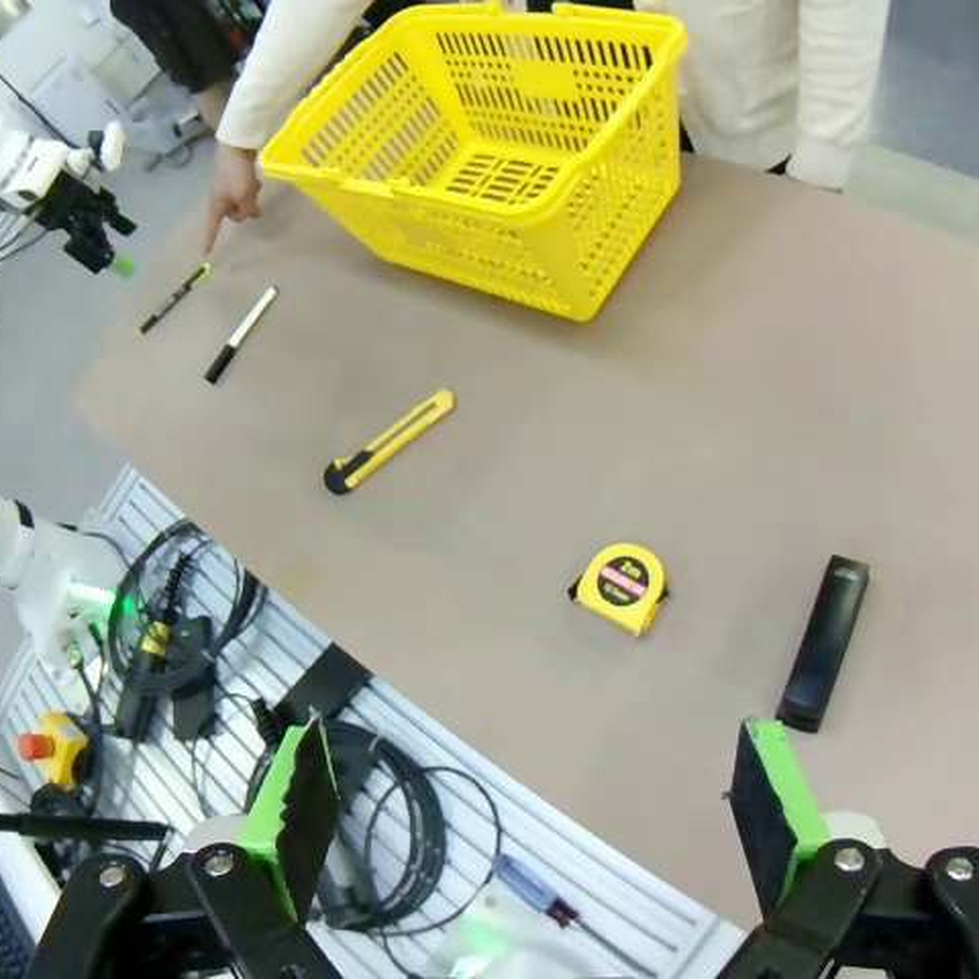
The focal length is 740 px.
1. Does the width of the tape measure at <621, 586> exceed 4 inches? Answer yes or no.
No.
